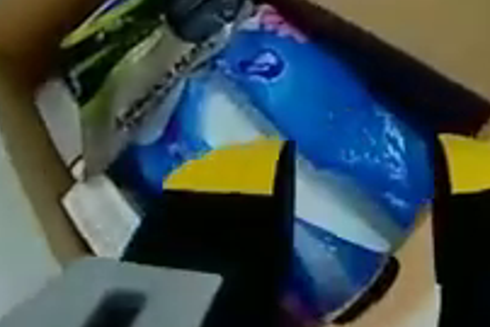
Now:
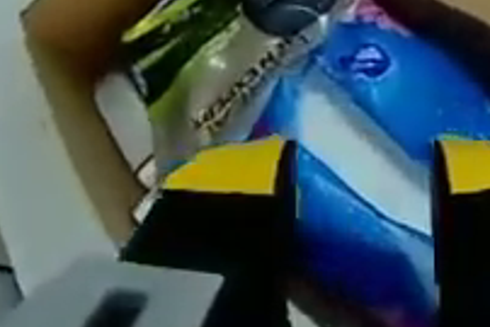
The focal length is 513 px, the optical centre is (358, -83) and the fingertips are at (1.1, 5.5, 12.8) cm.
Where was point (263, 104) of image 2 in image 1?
[173, 104]
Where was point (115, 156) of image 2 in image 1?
[52, 155]
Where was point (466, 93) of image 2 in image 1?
[355, 97]
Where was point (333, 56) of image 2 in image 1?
[233, 60]
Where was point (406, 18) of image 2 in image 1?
[304, 26]
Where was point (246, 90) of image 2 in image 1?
[161, 92]
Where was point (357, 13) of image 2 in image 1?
[261, 22]
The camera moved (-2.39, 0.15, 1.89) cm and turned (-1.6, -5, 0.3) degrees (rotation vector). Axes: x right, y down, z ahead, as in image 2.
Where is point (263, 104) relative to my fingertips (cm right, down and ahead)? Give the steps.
Same point in image 1: (173, 104)
Lens distortion: too large to triangulate
Estimated depth ≈ 19.0 cm
Right of the camera ≈ -3.8 cm
Down from the camera ≈ 7.4 cm
Offset = (right, down, depth) - fingertips = (-3.8, 7.4, 19.0) - (1.1, 5.5, 12.8) = (-4.9, 1.9, 6.2) cm
Would closing now pinch that exact spot? no
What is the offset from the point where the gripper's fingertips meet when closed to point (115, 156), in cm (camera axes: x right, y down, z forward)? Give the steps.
Same point in image 1: (52, 155)
Lens distortion: too large to triangulate
Estimated depth ≈ 23.2 cm
Right of the camera ≈ -13.1 cm
Down from the camera ≈ 12.9 cm
Offset = (right, down, depth) - fingertips = (-13.1, 12.9, 23.2) - (1.1, 5.5, 12.8) = (-14.2, 7.4, 10.4) cm
Would closing now pinch that exact spot? no
